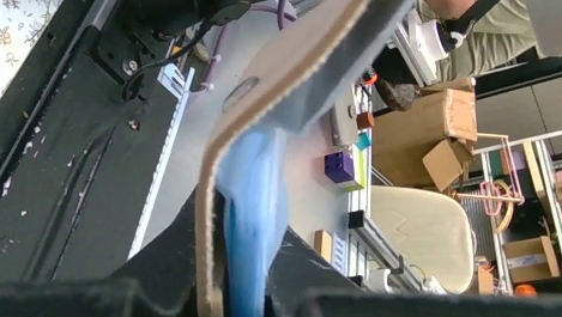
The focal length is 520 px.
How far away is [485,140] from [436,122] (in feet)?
4.539

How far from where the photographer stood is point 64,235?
0.374m

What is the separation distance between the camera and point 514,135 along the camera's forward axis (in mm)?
4381

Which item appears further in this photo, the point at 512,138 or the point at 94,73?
the point at 512,138

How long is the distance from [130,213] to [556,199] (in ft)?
13.520

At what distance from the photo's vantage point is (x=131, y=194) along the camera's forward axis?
43.7 centimetres

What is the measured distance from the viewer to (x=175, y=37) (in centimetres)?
51.8

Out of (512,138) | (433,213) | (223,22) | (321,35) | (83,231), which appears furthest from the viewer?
(512,138)

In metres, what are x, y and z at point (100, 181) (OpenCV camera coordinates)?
(-0.148, 0.019, 0.412)

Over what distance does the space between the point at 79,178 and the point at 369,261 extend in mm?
568

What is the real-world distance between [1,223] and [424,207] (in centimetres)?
145.1

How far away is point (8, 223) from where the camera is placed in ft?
1.113

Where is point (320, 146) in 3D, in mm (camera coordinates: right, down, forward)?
(59, -19, 804)

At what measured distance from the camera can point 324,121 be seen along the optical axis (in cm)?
83.8

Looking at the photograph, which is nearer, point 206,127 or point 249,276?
point 249,276

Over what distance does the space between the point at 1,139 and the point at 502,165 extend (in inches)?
175.96

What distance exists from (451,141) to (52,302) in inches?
134.20

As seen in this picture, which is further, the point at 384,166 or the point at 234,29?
the point at 384,166

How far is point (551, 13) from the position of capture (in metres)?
1.019

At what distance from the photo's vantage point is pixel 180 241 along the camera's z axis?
0.324 ft

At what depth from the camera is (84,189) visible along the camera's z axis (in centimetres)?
39.9

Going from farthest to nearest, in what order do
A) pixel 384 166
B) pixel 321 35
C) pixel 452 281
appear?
1. pixel 384 166
2. pixel 452 281
3. pixel 321 35

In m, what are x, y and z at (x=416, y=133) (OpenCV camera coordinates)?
(0.845, -0.163, 3.319)
